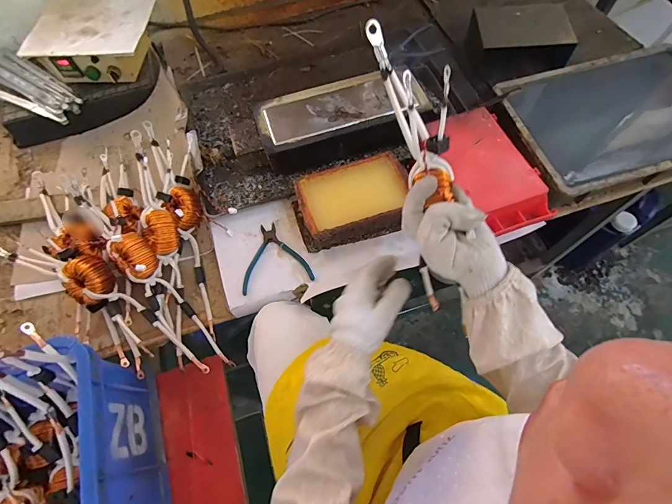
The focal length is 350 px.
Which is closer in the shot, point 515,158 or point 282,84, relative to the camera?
point 515,158

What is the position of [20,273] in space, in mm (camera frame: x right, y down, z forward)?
(-628, 43, 700)

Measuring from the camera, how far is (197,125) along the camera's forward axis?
0.808 metres

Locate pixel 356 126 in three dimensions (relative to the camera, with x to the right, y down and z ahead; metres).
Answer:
(0.040, -0.243, 0.684)

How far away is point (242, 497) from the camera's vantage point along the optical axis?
568mm

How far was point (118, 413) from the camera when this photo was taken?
20.77 inches

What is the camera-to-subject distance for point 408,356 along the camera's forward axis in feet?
1.879

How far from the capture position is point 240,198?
2.355ft

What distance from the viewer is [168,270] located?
644 millimetres

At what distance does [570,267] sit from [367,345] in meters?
1.415

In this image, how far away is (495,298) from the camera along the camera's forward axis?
0.354m

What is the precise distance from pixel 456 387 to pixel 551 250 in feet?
3.390

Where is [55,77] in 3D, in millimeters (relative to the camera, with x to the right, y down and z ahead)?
(-650, -403, 814)

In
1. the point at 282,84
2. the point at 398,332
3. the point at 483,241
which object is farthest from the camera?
the point at 398,332

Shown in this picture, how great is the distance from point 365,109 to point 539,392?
562 millimetres

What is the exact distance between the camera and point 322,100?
714 mm

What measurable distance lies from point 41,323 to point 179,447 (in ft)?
1.149

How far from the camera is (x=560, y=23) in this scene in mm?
797

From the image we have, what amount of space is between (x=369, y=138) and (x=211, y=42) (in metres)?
0.569

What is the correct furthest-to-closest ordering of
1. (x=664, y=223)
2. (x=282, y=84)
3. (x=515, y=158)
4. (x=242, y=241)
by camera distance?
(x=664, y=223)
(x=282, y=84)
(x=242, y=241)
(x=515, y=158)

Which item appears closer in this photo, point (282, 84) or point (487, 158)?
point (487, 158)

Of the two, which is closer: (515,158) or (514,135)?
(515,158)

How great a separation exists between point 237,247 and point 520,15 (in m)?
0.844
